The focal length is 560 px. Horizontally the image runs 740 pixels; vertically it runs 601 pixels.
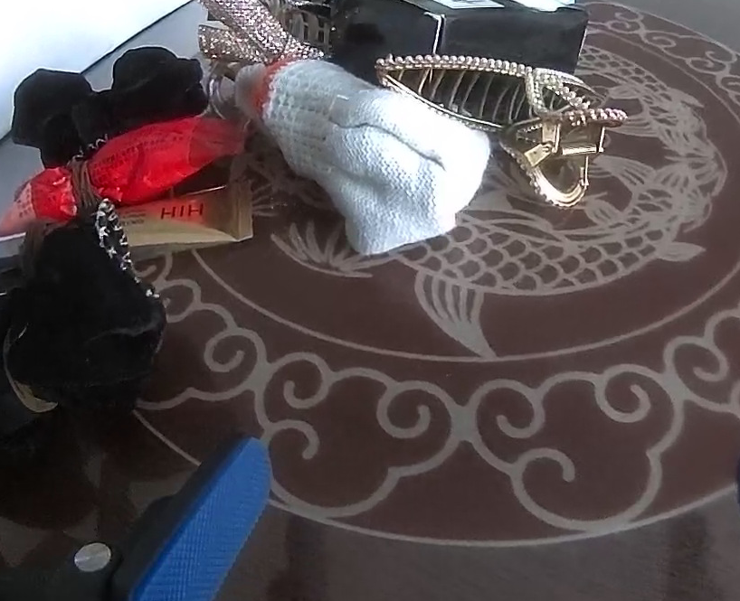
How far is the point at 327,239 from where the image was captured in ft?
0.612

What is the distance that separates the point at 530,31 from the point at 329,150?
100mm

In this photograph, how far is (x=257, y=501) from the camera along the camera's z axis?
10.9 centimetres

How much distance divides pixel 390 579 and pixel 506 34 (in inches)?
7.14

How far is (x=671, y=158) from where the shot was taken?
18.8 centimetres

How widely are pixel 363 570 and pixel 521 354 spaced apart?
0.233ft

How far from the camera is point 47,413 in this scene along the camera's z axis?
0.528 feet

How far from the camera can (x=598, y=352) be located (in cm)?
14.3

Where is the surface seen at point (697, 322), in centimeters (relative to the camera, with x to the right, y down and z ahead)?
(9.4, 0.7, 14.2)

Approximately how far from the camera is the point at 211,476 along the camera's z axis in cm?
9.6

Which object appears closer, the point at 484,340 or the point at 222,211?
the point at 484,340

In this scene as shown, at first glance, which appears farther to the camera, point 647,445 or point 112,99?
point 112,99

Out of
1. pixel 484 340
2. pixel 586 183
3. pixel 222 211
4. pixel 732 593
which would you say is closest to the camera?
pixel 732 593

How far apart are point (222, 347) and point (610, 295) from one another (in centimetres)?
11.7

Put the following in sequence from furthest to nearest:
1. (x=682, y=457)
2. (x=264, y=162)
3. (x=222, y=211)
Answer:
(x=264, y=162) > (x=222, y=211) > (x=682, y=457)

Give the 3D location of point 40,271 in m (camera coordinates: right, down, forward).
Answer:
(-0.095, -0.007, 0.138)

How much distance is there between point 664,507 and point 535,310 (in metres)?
0.067

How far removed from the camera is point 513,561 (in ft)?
0.372

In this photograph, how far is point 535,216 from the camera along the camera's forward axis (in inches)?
7.05

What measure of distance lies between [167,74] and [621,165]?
0.184 metres

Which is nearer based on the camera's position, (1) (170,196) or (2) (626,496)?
(2) (626,496)

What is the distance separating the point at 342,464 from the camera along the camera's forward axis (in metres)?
0.136

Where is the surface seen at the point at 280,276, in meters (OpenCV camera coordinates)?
(-0.029, -0.008, 0.180)
